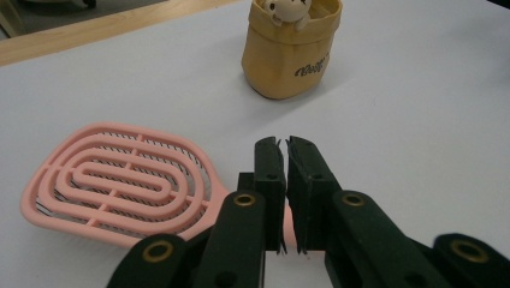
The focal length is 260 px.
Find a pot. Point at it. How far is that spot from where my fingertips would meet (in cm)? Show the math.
Where the fingertips would meet: at (277, 161), depth ≈ 11.4 cm
Pot: at (291, 52), depth ≈ 21.3 cm
Ahead = object depth - fingertip depth = 21.3 - 11.4 = 9.9 cm
Right of the fingertips ≈ 2.0 cm
Down from the fingertips ≈ -8.3 cm
Straight-line distance = sqrt(ahead^2 + right^2 + down^2) = sqrt(9.9^2 + 2.0^2 + (-8.3)^2) = 13.1 cm
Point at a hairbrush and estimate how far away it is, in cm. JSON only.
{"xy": [120, 184], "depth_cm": 15.5}
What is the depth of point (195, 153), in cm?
17.0
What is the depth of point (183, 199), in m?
0.156
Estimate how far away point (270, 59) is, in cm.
22.4
